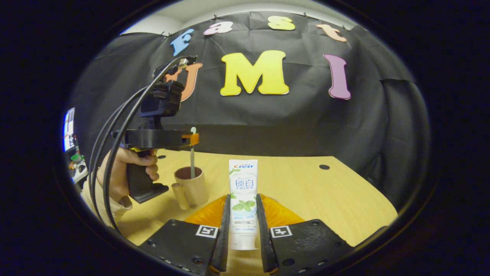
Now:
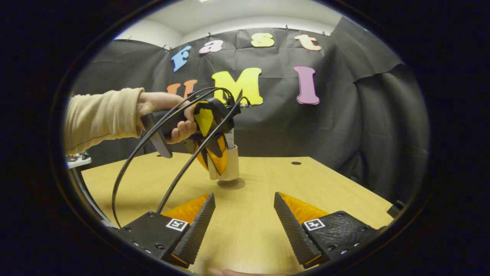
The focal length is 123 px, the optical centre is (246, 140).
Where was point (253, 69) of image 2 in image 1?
[275, 51]
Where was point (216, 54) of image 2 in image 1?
[225, 35]
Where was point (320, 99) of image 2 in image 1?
[351, 95]
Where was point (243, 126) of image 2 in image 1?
[265, 120]
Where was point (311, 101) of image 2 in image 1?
[342, 95]
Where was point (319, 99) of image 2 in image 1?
[350, 94]
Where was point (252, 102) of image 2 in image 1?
[275, 91]
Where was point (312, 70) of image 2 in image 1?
[343, 61]
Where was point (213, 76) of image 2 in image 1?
[223, 58]
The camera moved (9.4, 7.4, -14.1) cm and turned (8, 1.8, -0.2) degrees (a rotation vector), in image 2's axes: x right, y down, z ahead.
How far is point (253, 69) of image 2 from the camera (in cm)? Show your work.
Same point in image 1: (275, 51)
Lens distortion: too large to triangulate
Depth by eye ≈ 71.4 cm
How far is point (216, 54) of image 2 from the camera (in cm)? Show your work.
Same point in image 1: (225, 35)
Lens distortion: too large to triangulate
Depth by eye ≈ 77.2 cm
